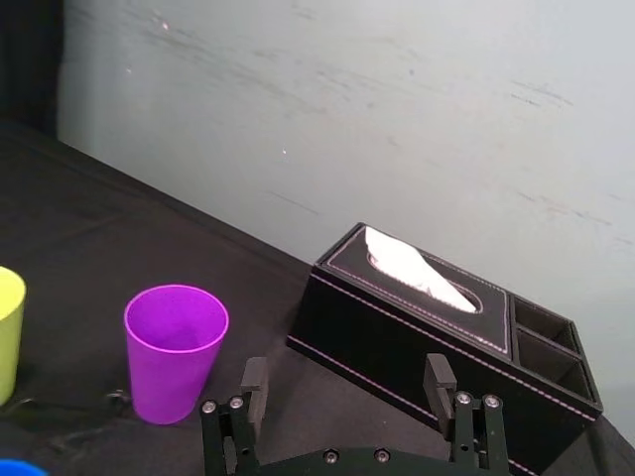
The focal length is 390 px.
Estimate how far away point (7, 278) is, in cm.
23.8
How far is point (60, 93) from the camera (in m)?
0.926
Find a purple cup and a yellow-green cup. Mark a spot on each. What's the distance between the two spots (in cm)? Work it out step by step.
Purple cup: at (176, 352), depth ~ 22.6 cm
Yellow-green cup: at (7, 331), depth ~ 21.9 cm
Gap in the image plane ~ 9.5 cm
Depth gap = 22.6 - 21.9 = 0.7 cm
Distance = sqrt(gap in the image plane**2 + depth gap**2) = sqrt(9.5**2 + 0.7**2) = 9.5 cm
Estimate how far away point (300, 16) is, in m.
0.658
